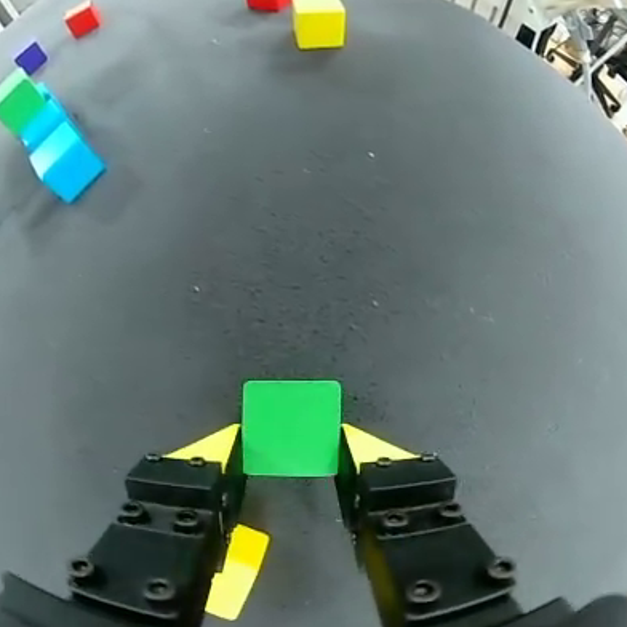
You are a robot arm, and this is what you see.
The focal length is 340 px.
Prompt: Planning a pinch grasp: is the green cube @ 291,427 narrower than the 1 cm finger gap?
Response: no

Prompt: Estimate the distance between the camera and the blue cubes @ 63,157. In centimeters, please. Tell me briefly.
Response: I'd say 13.4 cm.

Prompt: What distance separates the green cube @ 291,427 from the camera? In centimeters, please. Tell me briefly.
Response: 9.2 cm or so.

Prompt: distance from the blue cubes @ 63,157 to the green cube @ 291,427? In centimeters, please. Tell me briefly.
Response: Straight line: 16.7 cm.

